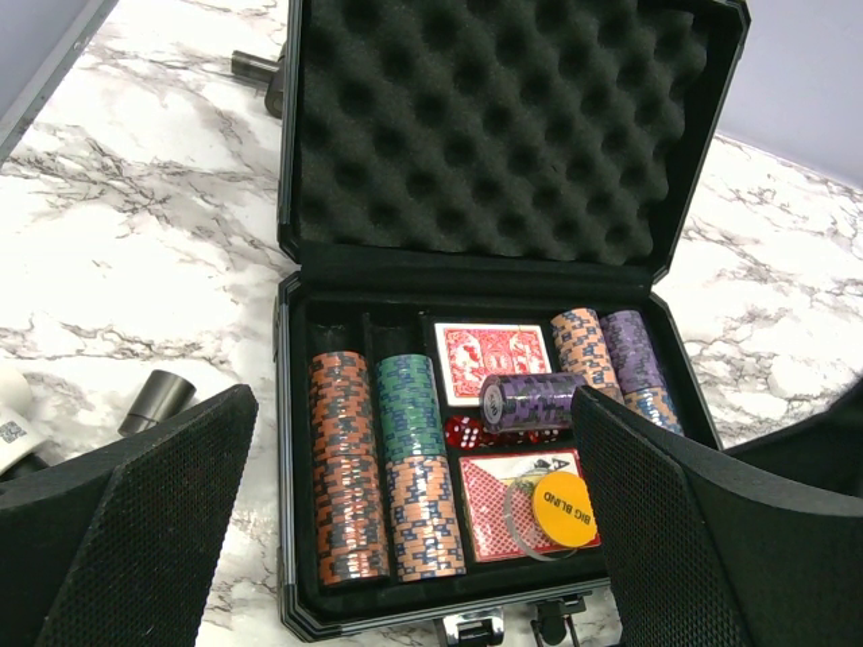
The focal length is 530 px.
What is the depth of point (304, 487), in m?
0.291
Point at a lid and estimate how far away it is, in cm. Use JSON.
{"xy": [504, 128], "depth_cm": 37.5}
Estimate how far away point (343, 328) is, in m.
0.380
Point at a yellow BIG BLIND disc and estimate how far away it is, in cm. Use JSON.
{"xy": [561, 502], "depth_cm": 34.0}
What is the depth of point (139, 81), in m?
0.443
